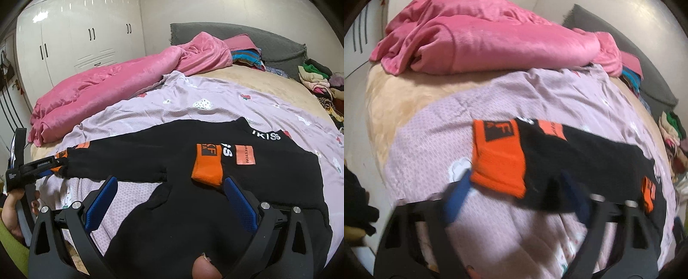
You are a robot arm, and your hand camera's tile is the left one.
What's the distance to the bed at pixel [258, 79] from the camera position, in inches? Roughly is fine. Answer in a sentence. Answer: It's about 31 in away.
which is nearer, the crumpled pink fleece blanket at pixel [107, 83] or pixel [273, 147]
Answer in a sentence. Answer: Pixel [273, 147] is closest.
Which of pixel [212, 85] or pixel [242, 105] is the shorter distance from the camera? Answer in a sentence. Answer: That's pixel [242, 105].
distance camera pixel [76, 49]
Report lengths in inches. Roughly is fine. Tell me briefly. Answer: 45 in, roughly.
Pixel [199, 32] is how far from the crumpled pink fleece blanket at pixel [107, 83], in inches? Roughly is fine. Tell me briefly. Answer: Around 71 in.
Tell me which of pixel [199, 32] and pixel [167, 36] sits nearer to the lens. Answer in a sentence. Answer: Pretty sure it's pixel [199, 32].
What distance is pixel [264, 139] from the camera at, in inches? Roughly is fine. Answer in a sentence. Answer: Pixel [264, 139] sits about 10 in away.
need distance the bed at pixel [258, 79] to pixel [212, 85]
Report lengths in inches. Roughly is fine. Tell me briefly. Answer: ~22 in
